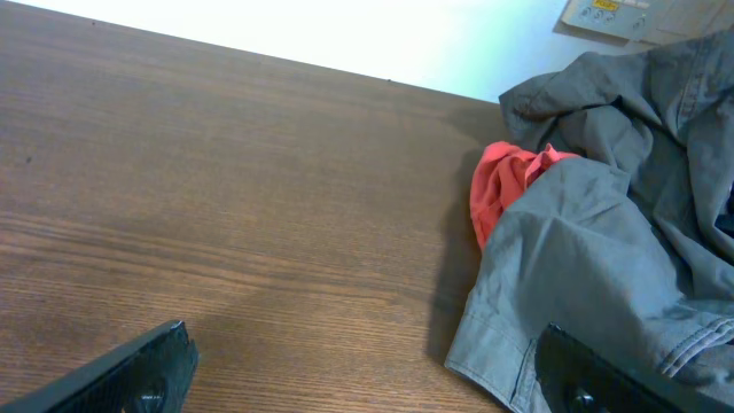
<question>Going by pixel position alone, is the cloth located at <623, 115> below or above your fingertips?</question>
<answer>above</answer>
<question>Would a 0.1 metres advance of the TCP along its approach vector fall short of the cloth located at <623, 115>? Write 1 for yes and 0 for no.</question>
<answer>1</answer>
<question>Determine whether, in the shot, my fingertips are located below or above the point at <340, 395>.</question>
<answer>above</answer>
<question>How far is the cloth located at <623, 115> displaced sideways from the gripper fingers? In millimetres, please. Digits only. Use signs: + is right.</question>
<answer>249</answer>
